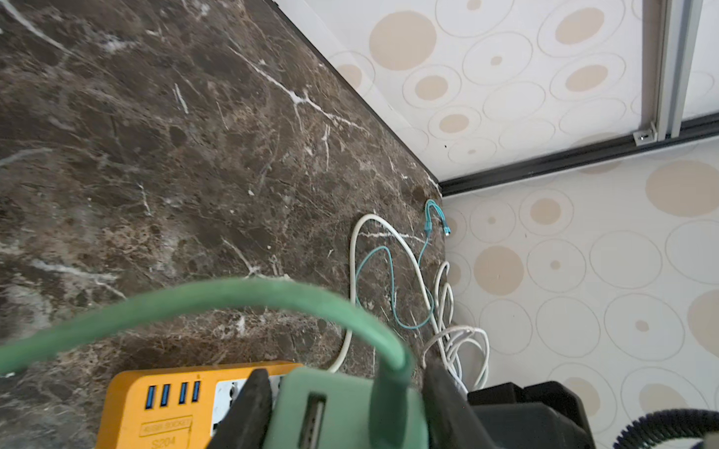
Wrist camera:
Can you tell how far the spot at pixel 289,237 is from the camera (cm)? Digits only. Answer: 37.5
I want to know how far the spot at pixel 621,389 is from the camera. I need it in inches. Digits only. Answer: 23.9
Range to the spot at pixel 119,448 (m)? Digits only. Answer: 0.198
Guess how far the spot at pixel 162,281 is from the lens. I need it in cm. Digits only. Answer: 25.7
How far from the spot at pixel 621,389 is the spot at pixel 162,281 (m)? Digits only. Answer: 0.728
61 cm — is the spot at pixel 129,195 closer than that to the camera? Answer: yes
